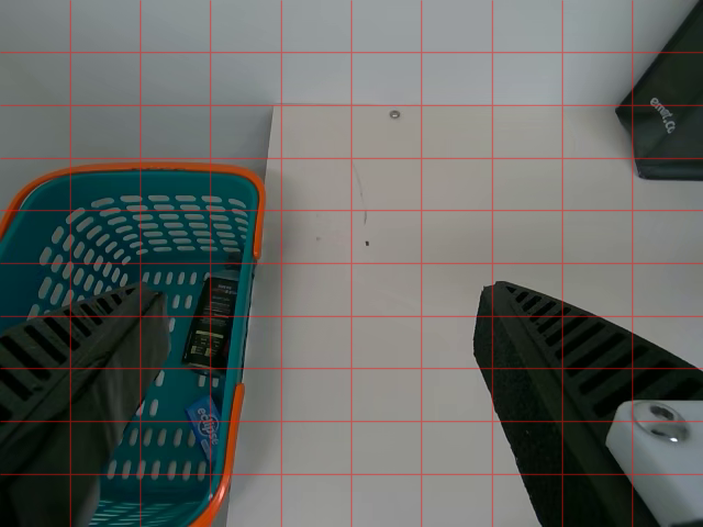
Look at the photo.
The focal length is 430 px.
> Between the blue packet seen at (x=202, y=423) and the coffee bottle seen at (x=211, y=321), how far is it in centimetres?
12.4 centimetres
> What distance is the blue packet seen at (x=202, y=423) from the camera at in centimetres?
52.0 centimetres
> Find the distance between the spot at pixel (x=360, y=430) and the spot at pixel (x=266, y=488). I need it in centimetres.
9.9 centimetres
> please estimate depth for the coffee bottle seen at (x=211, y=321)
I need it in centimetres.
53.4 centimetres
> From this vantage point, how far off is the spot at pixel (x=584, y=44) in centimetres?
51.6 centimetres
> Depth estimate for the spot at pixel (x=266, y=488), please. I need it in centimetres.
38.7 centimetres
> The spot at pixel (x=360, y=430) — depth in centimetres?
40.9 centimetres
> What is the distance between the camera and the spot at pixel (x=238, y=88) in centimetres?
57.3 centimetres
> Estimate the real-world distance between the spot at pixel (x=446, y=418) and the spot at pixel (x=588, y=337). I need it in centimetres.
35.6 centimetres
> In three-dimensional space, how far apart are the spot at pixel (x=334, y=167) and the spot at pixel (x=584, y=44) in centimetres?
34.0 centimetres
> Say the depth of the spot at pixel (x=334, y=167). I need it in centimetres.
55.1 centimetres
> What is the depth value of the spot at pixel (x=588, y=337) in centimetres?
9.0 centimetres
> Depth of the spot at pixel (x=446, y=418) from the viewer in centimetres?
41.4 centimetres
